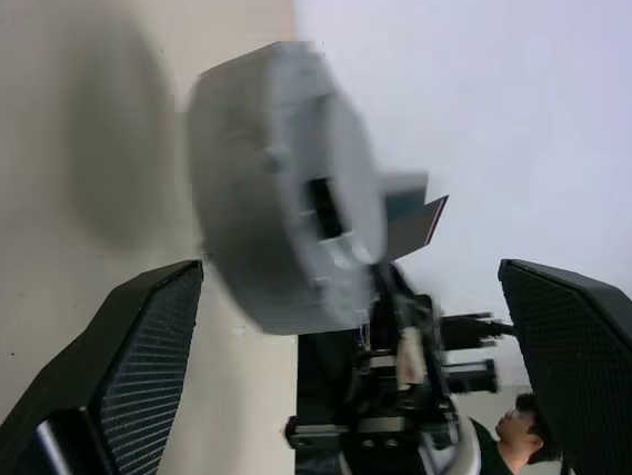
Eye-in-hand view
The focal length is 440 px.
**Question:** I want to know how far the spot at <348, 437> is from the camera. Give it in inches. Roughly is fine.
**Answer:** 7 in

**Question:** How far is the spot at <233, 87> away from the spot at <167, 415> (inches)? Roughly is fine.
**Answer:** 3 in

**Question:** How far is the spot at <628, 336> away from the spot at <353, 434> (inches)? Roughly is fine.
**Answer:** 5 in

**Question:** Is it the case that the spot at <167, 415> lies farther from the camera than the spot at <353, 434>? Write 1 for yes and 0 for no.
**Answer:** 0

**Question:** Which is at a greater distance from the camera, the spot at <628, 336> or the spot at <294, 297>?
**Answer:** the spot at <294, 297>

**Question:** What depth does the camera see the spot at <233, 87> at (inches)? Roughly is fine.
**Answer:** 4 in

